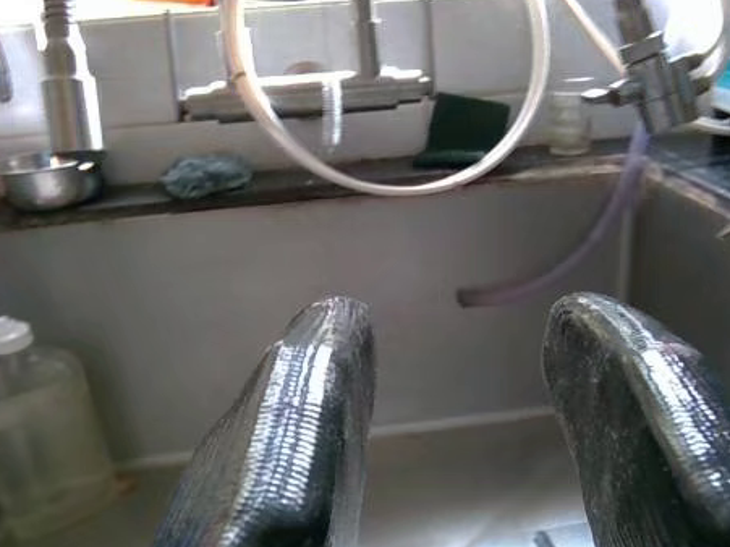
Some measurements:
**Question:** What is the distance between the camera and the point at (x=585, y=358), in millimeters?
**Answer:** 83

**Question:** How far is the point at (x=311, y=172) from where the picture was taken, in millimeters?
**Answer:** 507

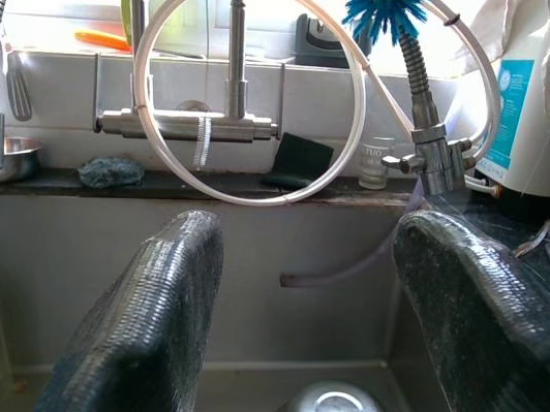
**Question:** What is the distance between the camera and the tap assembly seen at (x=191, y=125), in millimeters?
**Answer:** 416

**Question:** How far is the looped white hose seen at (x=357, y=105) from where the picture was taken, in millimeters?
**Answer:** 464

